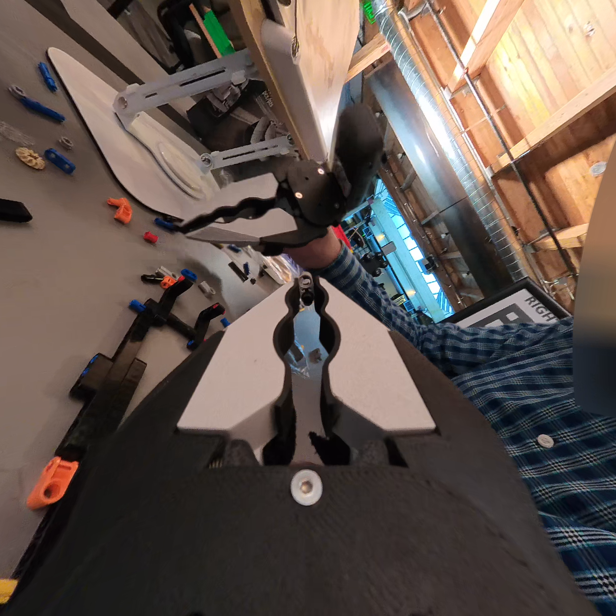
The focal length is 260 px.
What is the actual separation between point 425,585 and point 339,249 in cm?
33.1

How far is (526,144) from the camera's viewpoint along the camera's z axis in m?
2.856

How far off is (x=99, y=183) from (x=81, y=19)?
11.64 inches

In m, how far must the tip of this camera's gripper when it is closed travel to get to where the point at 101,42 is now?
0.451

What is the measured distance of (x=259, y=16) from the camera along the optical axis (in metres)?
0.179

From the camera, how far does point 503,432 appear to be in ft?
0.869

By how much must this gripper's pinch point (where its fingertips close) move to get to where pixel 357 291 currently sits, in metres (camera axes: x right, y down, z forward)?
(0.072, -0.008, 0.226)

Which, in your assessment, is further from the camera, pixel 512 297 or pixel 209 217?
pixel 512 297

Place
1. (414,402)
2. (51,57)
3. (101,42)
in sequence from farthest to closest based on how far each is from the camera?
(101,42) → (51,57) → (414,402)

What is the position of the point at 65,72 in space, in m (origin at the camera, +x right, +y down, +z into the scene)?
(-0.212, -0.205, 0.226)

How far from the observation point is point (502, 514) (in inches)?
1.92

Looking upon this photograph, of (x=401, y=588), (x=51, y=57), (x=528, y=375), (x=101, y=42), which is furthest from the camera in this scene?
(x=101, y=42)

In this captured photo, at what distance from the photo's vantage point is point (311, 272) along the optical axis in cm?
36.0

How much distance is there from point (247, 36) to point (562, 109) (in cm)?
354.5

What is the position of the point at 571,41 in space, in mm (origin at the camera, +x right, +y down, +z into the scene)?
(2399, -2428, 2355)

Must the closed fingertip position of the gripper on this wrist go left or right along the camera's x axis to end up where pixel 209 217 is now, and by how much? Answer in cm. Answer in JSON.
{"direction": "left", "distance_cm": 8.8}

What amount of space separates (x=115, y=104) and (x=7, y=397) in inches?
11.40

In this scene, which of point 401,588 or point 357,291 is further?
point 357,291

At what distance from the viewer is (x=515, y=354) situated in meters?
0.352

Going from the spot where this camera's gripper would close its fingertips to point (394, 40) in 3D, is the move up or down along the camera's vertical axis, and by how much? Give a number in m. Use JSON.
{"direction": "up", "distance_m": 3.508}

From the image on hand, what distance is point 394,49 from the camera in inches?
136.01

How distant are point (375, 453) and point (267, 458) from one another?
0.178 m

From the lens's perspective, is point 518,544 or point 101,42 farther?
point 101,42

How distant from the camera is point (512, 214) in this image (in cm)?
381.8

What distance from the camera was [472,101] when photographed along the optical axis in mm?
3573

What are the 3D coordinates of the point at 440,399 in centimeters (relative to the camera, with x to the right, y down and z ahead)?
(3.6, 2.5, 7.0)
